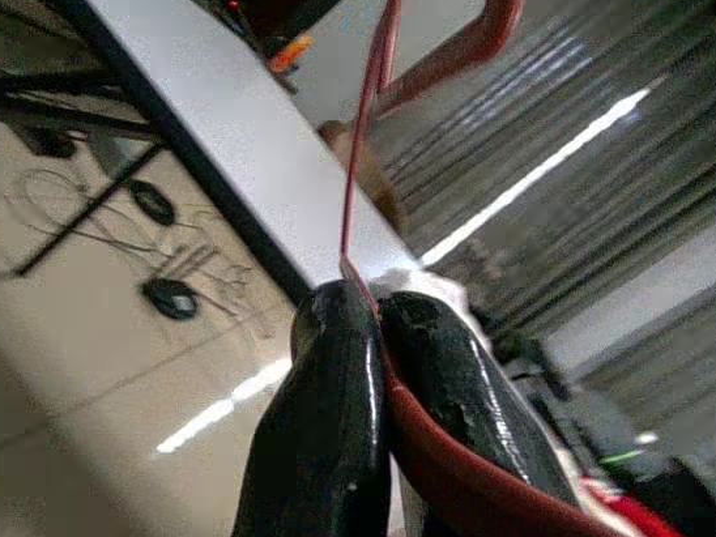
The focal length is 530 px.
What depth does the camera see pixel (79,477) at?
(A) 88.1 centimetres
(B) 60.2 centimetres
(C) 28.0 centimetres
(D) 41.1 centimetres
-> A
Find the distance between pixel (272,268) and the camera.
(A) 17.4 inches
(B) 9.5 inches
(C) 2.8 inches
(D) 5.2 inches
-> A
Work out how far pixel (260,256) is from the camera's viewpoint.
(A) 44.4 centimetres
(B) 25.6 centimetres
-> A
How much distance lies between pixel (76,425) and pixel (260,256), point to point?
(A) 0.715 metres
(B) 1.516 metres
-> A
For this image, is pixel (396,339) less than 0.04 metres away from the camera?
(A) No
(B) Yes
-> A
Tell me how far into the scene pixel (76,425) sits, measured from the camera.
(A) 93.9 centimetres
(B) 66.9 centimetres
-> A
